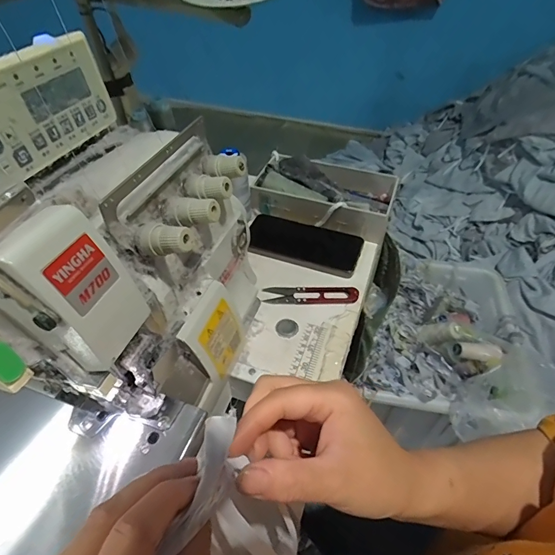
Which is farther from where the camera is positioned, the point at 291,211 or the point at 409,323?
the point at 409,323

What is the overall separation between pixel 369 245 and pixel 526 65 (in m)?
2.002

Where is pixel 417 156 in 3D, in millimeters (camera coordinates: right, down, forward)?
(807, -693, 2170)

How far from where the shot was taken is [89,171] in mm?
294

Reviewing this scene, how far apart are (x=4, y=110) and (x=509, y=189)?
1.981 m

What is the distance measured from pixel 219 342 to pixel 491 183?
1862 mm

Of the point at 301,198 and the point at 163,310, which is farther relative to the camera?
the point at 301,198

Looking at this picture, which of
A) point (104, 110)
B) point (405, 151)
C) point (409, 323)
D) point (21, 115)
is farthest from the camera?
point (405, 151)

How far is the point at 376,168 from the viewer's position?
2.209 metres

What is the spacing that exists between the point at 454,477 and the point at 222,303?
22.5 centimetres

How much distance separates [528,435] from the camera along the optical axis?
1.093 feet

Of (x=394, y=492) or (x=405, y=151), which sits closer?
(x=394, y=492)

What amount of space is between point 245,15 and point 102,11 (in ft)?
0.758

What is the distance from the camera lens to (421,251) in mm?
1803

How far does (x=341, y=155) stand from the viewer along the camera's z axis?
2317 mm

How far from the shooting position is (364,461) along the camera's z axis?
0.221m

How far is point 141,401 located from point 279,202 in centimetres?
38.0

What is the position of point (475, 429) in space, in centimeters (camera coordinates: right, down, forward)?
(43.2, 33.1, 82.2)

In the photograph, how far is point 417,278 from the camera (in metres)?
1.200

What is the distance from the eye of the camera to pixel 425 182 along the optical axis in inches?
79.72

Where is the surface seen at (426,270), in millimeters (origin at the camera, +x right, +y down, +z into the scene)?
(475, -24, 1203)

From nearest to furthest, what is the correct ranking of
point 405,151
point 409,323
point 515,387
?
1. point 515,387
2. point 409,323
3. point 405,151

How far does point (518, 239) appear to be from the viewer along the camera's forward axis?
5.526 feet
